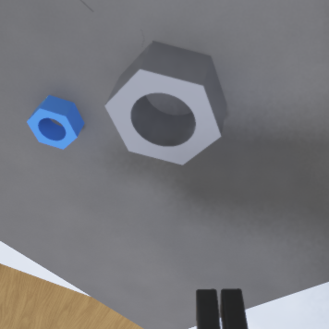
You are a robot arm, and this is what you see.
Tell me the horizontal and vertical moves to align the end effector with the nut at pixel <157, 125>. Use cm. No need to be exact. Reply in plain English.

To face the nut at pixel <157, 125> head-on, the hand should translate 2 cm left and 2 cm up.

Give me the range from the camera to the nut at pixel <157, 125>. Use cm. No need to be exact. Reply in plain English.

The estimated depth of the nut at pixel <157, 125> from the camera is 18 cm.

